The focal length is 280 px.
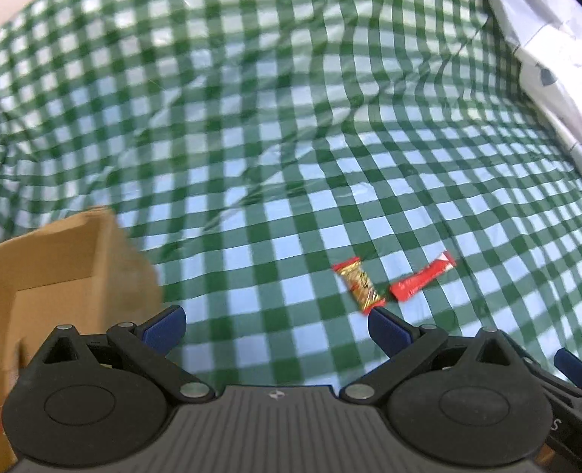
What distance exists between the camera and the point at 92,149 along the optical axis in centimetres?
40.6

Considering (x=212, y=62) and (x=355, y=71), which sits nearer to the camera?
(x=212, y=62)

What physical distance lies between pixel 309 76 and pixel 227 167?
7.92 inches

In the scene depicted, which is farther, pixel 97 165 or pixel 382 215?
pixel 97 165

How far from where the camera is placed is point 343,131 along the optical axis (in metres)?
0.437

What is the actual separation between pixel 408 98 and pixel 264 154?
0.310m

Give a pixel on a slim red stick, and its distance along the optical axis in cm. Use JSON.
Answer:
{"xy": [422, 281], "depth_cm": 28.9}

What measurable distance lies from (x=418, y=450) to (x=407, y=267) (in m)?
0.289

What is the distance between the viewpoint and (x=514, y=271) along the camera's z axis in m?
0.280

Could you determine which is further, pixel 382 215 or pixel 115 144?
pixel 115 144

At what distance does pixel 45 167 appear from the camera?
0.385 m

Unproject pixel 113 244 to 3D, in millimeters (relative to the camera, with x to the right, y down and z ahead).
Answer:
(-157, 7, 214)

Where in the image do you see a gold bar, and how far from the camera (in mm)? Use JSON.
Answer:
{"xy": [359, 284], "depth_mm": 286}

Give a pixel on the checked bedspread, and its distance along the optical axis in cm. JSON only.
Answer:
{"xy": [248, 252], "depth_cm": 33.1}

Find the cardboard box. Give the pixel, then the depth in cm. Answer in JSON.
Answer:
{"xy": [60, 260], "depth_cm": 24.8}

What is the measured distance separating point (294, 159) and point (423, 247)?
0.723 feet

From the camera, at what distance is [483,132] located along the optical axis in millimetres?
449

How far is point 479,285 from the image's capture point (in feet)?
0.914

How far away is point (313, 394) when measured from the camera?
0.191 ft

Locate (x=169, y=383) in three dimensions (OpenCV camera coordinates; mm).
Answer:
(-30, 37, 59)

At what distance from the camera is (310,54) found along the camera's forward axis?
38.7 centimetres
